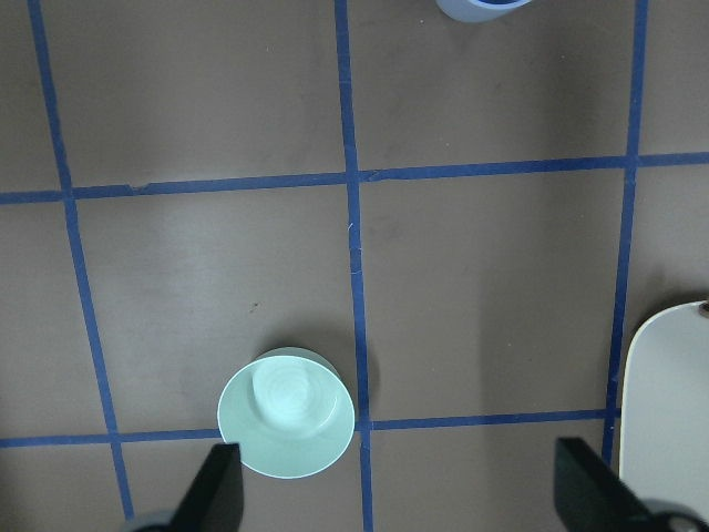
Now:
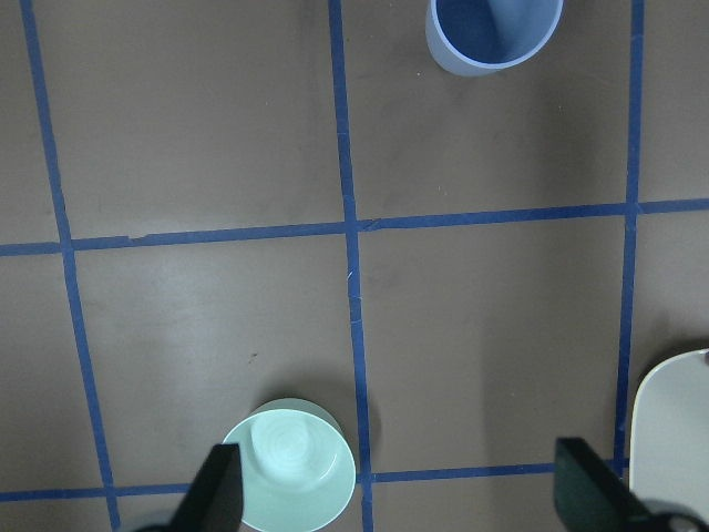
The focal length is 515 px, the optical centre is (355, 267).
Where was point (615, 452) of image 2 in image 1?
[607, 402]
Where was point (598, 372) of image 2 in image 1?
[593, 325]
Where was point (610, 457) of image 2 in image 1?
[603, 407]
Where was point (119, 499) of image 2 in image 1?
[123, 445]
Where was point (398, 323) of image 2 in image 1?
[397, 274]
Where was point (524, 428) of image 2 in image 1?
[519, 378]
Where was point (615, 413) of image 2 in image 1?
[608, 365]
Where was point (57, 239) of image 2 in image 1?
[58, 188]
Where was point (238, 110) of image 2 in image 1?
[239, 56]
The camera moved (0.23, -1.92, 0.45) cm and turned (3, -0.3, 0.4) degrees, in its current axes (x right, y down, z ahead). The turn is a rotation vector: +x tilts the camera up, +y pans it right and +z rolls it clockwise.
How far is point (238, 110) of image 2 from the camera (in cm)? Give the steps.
Same point in image 1: (239, 56)
Lens distortion: small
Corrected for the turn = (239, 56) rotated by (-3, 0.3, -0.4) degrees = (243, 88)
Parallax in y = 88 - 110 = -22 px
Pixels from centre = 88 - 267 = -179 px
Depth = (focal length * move down - pixels from centre * move ahead) / parallax = (515 * (-1.92) - (-179) * 0.45) / (-22) = (-988.8 - (-80.55)) / (-22) = -908.25 / (-22) = 41.3 cm
